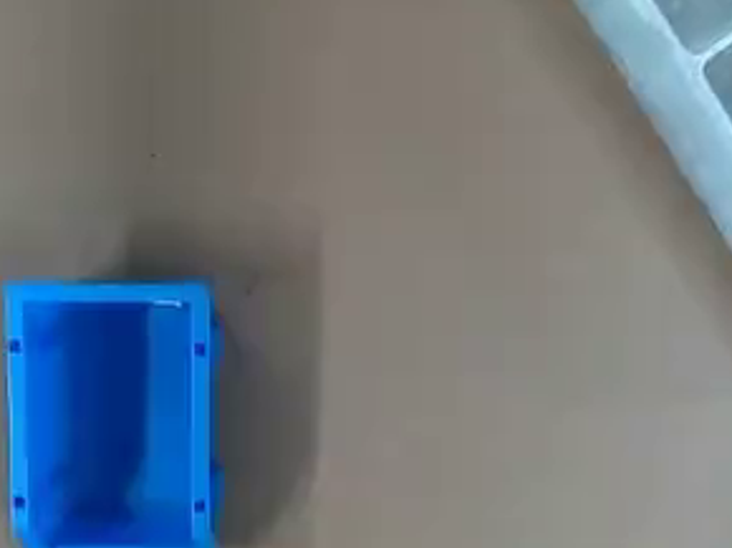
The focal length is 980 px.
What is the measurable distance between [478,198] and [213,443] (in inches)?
8.74

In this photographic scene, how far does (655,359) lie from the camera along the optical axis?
0.613 metres

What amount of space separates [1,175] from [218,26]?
161 mm

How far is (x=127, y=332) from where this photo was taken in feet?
1.956

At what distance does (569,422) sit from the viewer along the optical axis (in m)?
0.613

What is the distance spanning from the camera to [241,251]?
0.599 meters

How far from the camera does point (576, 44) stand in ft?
1.971

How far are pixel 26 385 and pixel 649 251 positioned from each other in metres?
0.375

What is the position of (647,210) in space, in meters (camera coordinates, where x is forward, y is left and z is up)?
(0.608, -0.167, 0.037)

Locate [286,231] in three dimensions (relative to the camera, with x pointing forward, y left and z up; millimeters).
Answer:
(599, 49, 26)

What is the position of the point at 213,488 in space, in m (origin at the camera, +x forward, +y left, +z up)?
(0.565, 0.090, -0.127)

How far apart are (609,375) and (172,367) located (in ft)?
0.880

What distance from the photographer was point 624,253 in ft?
1.998

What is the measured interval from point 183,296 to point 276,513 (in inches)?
6.61

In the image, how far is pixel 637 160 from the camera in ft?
1.989

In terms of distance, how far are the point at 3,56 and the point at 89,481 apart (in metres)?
0.268

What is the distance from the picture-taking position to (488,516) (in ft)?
2.014

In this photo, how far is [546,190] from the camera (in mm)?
605
